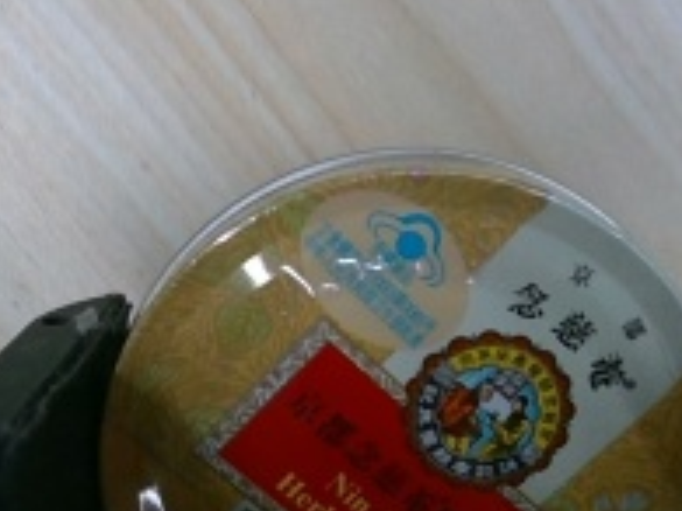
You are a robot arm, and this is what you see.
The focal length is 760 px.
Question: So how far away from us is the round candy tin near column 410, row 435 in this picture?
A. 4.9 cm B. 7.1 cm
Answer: B

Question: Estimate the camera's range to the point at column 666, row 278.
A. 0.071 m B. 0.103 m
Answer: A

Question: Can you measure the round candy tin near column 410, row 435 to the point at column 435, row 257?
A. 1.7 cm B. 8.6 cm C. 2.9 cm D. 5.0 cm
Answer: A

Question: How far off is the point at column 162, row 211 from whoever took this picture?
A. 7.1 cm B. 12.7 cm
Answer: B

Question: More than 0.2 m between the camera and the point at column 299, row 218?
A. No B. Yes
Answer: A

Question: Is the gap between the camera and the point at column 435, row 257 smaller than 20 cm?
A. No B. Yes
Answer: B

